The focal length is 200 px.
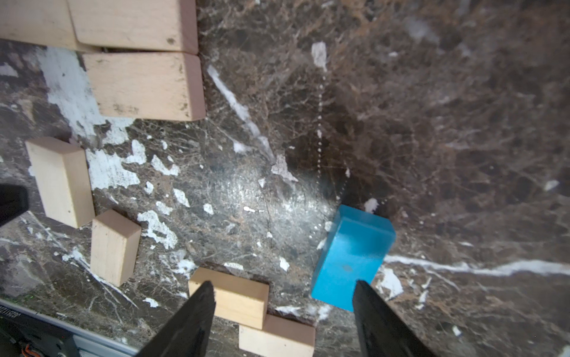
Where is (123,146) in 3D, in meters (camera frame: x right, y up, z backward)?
(-0.110, 0.021, -0.138)

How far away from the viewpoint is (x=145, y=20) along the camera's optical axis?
92mm

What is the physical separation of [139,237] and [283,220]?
124 millimetres

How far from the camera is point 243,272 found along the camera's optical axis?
0.509 ft

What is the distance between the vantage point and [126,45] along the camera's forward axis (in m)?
0.10

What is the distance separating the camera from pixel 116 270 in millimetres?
164

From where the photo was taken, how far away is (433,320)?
135 mm

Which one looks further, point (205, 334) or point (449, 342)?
point (449, 342)

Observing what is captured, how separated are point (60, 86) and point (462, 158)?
24.3 centimetres

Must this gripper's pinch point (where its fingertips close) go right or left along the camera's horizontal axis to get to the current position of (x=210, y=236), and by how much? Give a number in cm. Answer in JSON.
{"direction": "left", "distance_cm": 5.5}

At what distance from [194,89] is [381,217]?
12.3 cm

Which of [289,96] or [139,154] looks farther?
[139,154]

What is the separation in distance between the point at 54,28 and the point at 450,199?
0.22m

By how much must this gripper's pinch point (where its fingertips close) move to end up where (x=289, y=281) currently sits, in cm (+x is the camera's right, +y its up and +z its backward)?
(0.4, -2.0, -5.4)

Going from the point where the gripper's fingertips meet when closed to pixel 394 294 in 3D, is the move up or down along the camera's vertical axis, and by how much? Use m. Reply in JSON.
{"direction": "down", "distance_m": 0.021}

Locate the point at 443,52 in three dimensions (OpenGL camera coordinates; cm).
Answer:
(6.9, 5.0, -8.6)

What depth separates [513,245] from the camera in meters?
0.11

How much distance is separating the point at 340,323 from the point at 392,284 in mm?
52

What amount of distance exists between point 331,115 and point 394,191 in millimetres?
53

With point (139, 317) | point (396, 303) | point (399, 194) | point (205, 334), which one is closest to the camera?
point (205, 334)

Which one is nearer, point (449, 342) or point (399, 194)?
point (399, 194)

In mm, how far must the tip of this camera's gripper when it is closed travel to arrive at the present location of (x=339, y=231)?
41

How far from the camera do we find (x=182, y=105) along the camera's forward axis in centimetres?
10.2

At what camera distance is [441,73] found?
3.48 inches

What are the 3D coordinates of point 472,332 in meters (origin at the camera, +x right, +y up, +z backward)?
(0.126, -0.095, -0.132)

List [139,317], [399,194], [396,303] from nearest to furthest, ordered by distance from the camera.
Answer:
[399,194] < [396,303] < [139,317]

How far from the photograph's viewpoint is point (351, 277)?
0.386 ft
